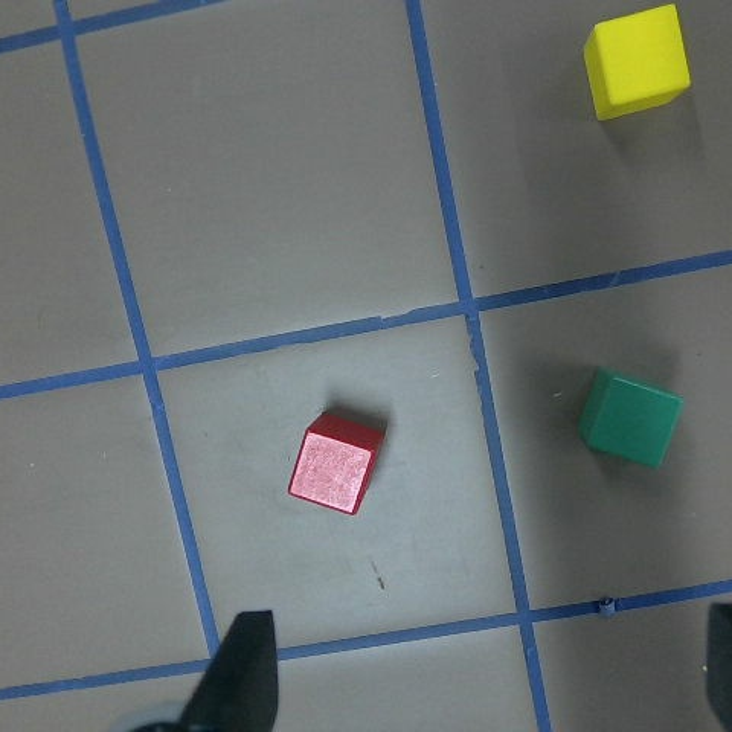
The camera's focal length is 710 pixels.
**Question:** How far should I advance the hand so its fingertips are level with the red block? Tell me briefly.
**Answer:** Approximately 30.4 cm.

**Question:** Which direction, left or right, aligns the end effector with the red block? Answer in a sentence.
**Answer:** I'm going with left.

